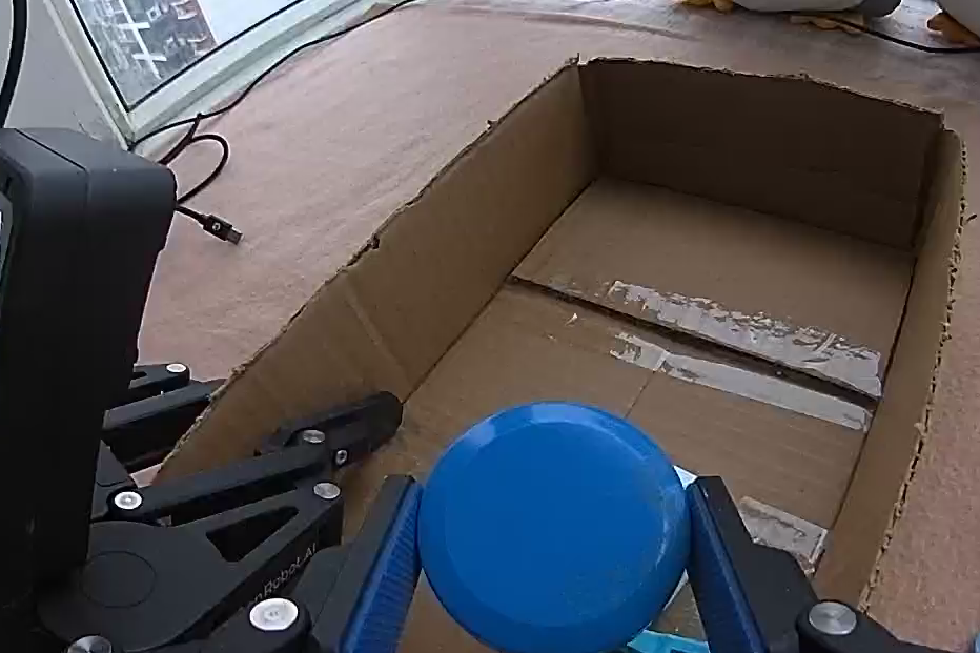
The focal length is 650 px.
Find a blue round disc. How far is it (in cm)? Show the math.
Pixel: (550, 516)
Opposite edges: (419, 531), (688, 531)
Size in the image = 688 − 419 = 269 px
Actual size ≈ 4.6 cm
Distance = focal length × actual size ÷ size in the image = 650 × 4.6 ÷ 269 = 11.1 cm
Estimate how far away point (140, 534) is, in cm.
11.8
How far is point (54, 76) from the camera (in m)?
0.370
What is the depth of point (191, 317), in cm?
30.6
